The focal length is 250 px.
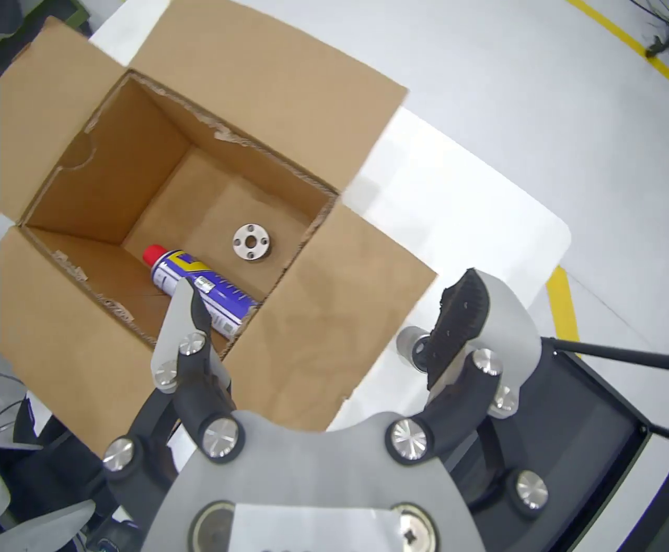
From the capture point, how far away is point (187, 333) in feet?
0.293

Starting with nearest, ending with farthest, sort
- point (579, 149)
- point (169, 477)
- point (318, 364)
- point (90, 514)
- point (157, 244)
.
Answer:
1. point (169, 477)
2. point (318, 364)
3. point (157, 244)
4. point (90, 514)
5. point (579, 149)

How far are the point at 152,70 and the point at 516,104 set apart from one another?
4.979 ft

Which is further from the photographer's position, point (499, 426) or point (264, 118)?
point (264, 118)

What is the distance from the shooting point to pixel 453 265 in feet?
1.280

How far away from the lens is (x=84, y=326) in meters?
0.243

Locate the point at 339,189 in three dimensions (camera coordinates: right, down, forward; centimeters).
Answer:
(1.4, -7.7, 24.4)

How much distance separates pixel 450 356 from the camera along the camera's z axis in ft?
0.275

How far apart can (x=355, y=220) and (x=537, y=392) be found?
677mm

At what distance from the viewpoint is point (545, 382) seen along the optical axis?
0.564 meters

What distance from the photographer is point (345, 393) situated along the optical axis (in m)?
0.238

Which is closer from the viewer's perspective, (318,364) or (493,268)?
(318,364)

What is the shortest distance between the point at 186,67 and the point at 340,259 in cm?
27.3

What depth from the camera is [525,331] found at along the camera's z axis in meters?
0.075

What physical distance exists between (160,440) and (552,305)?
1.406 m

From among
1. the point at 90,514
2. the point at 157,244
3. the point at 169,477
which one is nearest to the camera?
the point at 169,477

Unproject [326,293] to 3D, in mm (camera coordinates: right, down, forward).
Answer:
(1, 24, 241)

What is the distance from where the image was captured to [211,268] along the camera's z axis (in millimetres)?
405

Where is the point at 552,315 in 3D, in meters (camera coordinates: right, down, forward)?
(0.986, 0.203, 1.009)

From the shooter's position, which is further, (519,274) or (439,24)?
(439,24)

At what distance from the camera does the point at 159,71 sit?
26.5 centimetres

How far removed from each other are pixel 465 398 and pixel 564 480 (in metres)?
0.864

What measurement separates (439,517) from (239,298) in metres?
0.333
